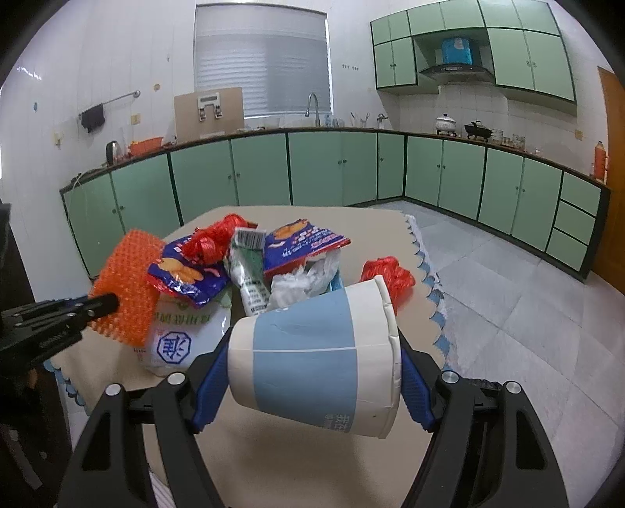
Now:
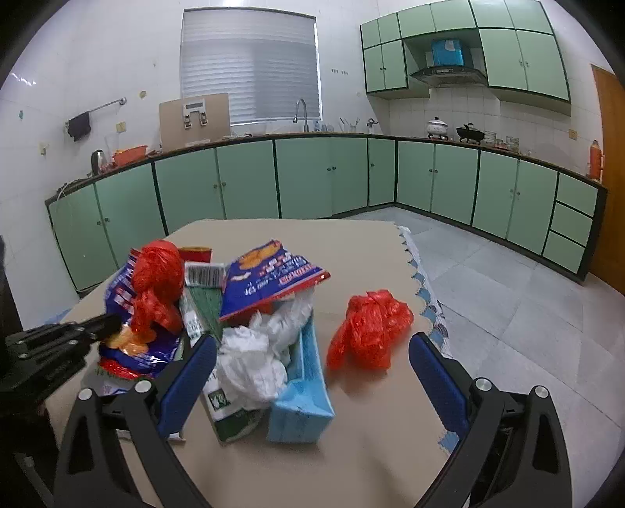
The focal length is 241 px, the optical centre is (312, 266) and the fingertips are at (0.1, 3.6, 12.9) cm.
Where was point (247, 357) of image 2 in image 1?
[295, 292]
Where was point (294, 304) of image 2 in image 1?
[326, 261]
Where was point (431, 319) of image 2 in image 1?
[430, 285]
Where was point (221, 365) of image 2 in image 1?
[275, 298]
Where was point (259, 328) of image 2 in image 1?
[301, 276]
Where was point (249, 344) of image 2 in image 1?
[296, 283]
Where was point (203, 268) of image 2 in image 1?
[249, 233]
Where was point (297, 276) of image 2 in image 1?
[326, 241]
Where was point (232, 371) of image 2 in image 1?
[284, 303]
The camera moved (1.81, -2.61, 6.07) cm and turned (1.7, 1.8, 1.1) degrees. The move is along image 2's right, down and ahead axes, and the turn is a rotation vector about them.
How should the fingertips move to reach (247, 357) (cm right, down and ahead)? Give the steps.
Match in image 1: (295, 292)
Lens distortion: too large to triangulate
Estimated depth ≈ 12.8 cm
Right of the camera ≈ -3.7 cm
Down from the camera ≈ 5.3 cm
From the fingertips = (right, down, depth) - fingertips = (-3.7, 5.3, 12.8) - (0.1, 3.6, 12.9) = (-3.8, 1.7, -0.1) cm
Is that point where the fingertips would close? maybe
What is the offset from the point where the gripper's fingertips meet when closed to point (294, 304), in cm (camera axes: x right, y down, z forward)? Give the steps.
Match in image 1: (326, 261)
Lens distortion: small
With the camera's turn undone = (326, 261) rotated by (-1.7, -1.8, -1.1) degrees = (318, 268)
Disparity in y = 268 - 304 = -36 px
Pixels from centre = 268 - 266 = 2 px
Depth = (focal length × move down - pixels from centre × move ahead) / disparity = (241 × (-2.61) - 2 × 6.07) / (-36) = (-629.01 - 12.14) / (-36) = -641.15 / (-36) = 17.8 cm
Right of the camera = (x - centre x) × depth / focal length = (294 - 312) × 17.8 / 241 = -1.3 cm
Down from the camera = (y - centre y) × depth / focal length = (304 - 266) × 17.8 / 241 = 2.8 cm
From the fingertips = (right, down, depth) - fingertips = (-1.3, 2.8, 17.8) - (0.1, 3.6, 12.9) = (-1.4, -0.8, 4.9) cm
Is that point where the fingertips would close? no
